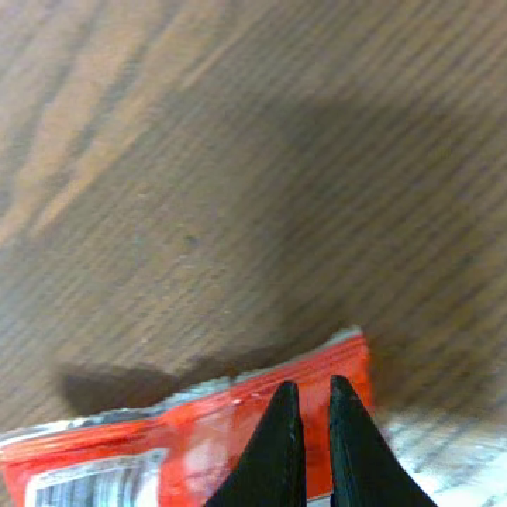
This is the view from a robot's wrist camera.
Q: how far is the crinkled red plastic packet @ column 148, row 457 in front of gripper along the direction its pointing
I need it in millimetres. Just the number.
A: 29
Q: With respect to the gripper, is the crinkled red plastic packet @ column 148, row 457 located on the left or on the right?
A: left
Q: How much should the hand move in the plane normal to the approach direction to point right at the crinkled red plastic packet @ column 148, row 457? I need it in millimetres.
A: left 48, down 45
